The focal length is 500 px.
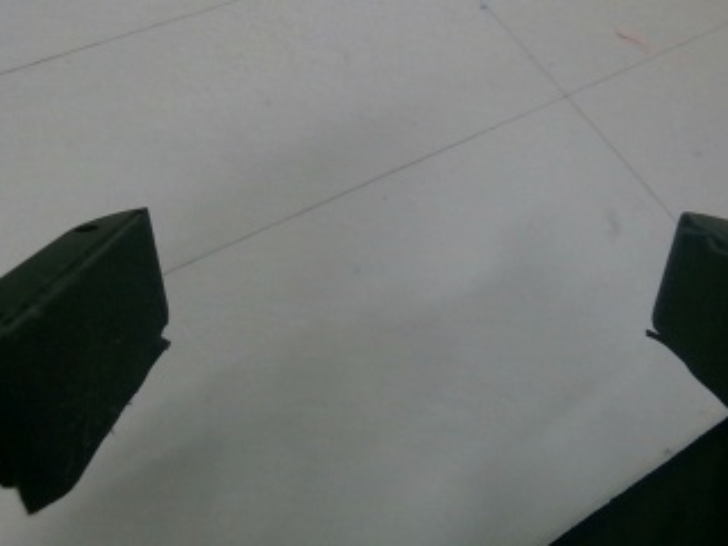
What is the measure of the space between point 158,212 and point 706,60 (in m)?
0.20

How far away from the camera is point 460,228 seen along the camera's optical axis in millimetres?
148

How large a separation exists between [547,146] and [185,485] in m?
0.14

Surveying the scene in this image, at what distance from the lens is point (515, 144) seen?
16.2cm

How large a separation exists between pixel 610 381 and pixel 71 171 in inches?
6.60

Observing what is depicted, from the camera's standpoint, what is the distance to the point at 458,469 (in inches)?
4.75

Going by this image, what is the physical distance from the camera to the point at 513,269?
0.470 feet

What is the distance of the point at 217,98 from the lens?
0.541 feet

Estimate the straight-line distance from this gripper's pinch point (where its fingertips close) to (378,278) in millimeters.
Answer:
34

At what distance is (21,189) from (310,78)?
95 millimetres

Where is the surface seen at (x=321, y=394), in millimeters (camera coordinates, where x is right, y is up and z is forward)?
(-11, -31, 127)

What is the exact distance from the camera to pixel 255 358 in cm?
13.0

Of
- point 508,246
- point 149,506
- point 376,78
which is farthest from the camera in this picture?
point 376,78

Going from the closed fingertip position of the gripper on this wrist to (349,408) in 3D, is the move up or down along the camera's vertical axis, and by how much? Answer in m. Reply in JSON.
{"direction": "down", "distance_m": 0.039}

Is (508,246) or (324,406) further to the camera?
(508,246)

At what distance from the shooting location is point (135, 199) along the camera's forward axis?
149 mm

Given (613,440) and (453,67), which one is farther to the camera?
(453,67)

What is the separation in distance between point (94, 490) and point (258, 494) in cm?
3.8

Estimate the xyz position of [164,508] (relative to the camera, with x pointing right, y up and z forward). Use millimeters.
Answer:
(-46, -55, 115)

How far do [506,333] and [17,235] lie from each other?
14.1cm

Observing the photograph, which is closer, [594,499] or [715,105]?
[594,499]

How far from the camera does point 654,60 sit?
18.0cm

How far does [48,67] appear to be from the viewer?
0.17 meters

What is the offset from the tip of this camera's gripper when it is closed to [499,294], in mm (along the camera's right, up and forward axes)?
(30, -11, 32)

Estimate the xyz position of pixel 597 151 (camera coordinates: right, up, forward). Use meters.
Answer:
(0.078, 0.041, 0.162)

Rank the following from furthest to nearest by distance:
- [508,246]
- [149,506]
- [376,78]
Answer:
[376,78]
[508,246]
[149,506]

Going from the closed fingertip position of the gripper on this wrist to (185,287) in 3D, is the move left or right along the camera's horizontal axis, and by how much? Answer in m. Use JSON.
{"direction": "left", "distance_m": 0.057}
